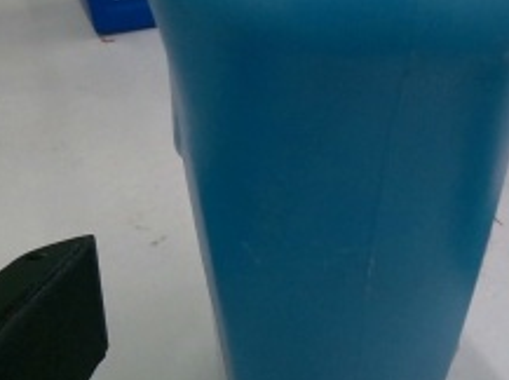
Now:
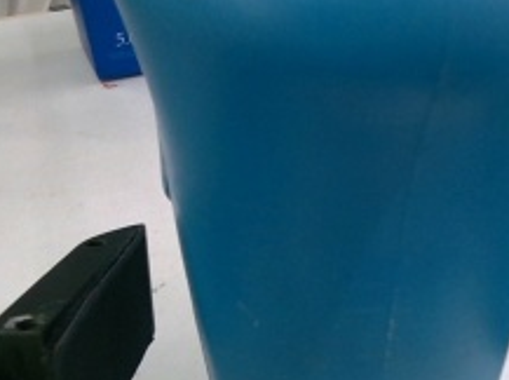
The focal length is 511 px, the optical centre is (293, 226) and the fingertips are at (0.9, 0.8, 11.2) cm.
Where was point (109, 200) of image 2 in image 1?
[109, 155]
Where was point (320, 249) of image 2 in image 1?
[314, 204]
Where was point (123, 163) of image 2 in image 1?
[121, 118]
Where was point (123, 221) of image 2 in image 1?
[122, 175]
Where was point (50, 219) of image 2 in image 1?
[51, 172]
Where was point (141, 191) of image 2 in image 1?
[140, 146]
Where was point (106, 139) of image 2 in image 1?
[105, 95]
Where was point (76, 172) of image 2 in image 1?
[75, 127]
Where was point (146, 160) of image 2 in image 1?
[144, 116]
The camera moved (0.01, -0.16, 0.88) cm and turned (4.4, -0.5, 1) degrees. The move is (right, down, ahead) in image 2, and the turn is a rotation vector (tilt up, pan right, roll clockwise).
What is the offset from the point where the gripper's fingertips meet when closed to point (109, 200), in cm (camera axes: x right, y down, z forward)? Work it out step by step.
Match in image 1: (109, 155)
Lens distortion: small
With the camera's turn undone = (109, 155) rotated by (-4.4, 0.5, -1) degrees = (115, 198)
Disparity in x = 115 - 109 = 6 px, too small to triangulate
Depth by eye ≈ 28.0 cm
Right of the camera = (x - centre x) * depth / focal length = (109 - 293) * 28.0 / 511 = -10.1 cm
Down from the camera = (y - centre y) * depth / focal length = (200 - 226) * 28.0 / 511 = -1.4 cm
From the fingertips = (right, down, depth) - fingertips = (-10.1, -1.4, 28.0) - (0.9, 0.8, 11.2) = (-11.0, -2.2, 16.8) cm
Between the fingers? no
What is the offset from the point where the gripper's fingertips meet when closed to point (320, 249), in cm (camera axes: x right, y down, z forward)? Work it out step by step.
Match in image 1: (314, 204)
Lens distortion: small
With the camera's turn undone = (314, 204) rotated by (-4.4, 0.5, -1) degrees = (318, 243)
Disparity in y = 243 - 249 = -6 px, too small to triangulate
Depth by eye ≈ 5.6 cm
Right of the camera = (x - centre x) * depth / focal length = (320 - 293) * 5.6 / 511 = 0.3 cm
Down from the camera = (y - centre y) * depth / focal length = (249 - 226) * 5.6 / 511 = 0.3 cm
From the fingertips = (right, down, depth) - fingertips = (0.3, 0.3, 5.6) - (0.9, 0.8, 11.2) = (-0.6, -0.5, -5.6) cm
Between the fingers? no
